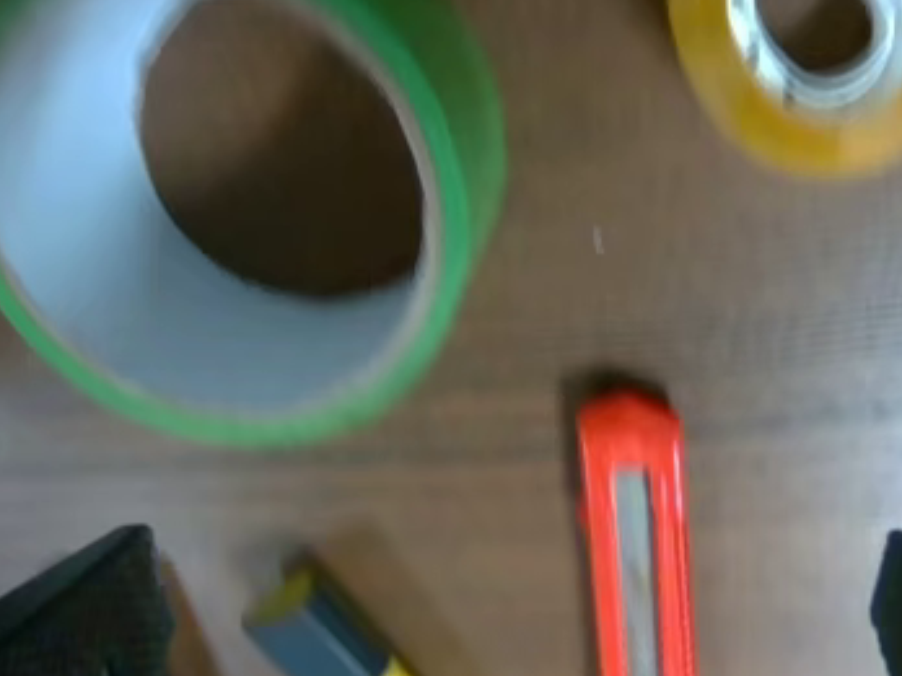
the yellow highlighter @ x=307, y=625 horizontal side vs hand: left
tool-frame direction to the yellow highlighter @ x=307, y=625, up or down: down
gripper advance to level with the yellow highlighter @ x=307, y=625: 0.084 meters
